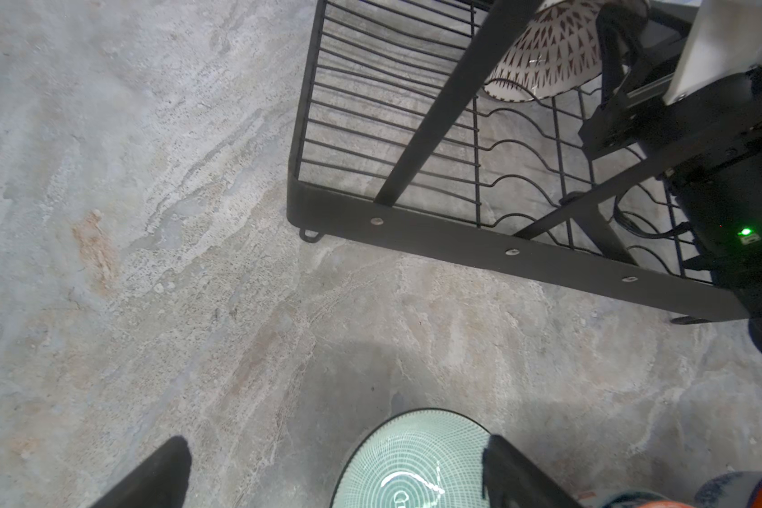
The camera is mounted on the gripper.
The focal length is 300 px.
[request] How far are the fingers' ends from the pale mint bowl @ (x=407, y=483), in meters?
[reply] 0.139 m
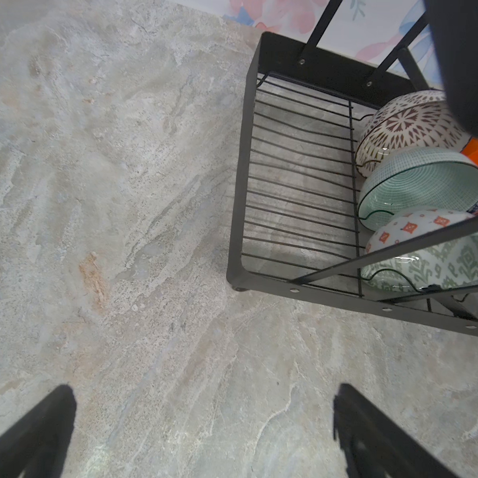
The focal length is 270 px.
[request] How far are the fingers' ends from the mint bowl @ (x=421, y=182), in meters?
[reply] 0.353 m
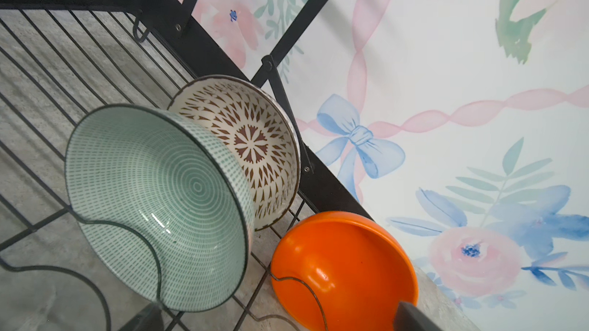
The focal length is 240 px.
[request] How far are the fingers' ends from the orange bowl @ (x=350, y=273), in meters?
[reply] 0.133 m
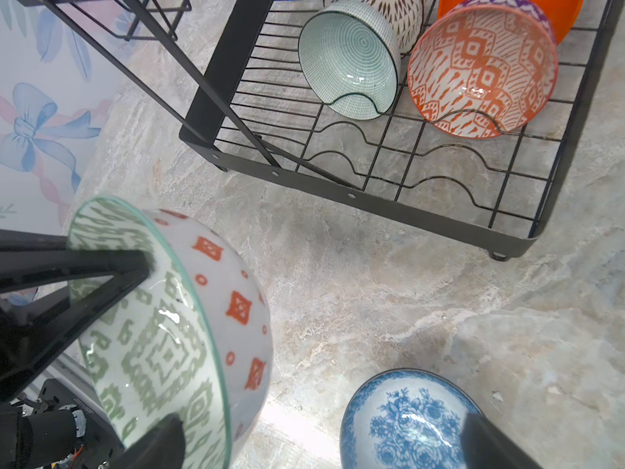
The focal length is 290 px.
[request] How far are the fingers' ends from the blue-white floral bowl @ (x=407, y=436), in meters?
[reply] 0.214 m
